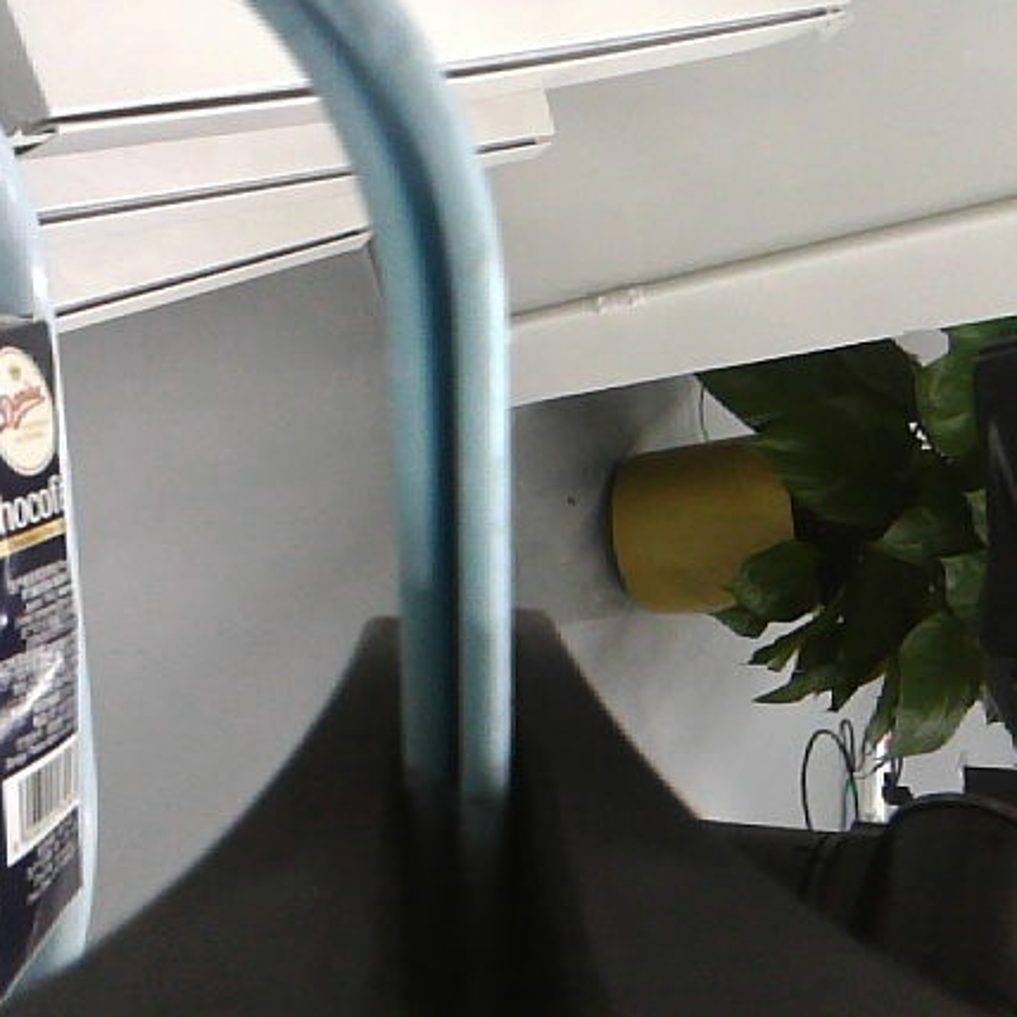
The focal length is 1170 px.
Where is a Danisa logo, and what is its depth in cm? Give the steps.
Position in the image: (22, 414)
Endpoints: (21, 350), (21, 474)
Apparent span = 474 - 350 = 124 px
Actual span ~ 2.3 cm
Distance from the camera = focal length * actual span / apparent span = 1170 * 2.3 / 124 = 21.7 cm
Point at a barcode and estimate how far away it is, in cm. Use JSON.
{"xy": [43, 792], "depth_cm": 23.0}
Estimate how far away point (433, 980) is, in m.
0.08
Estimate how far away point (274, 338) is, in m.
1.35
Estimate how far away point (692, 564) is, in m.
1.66
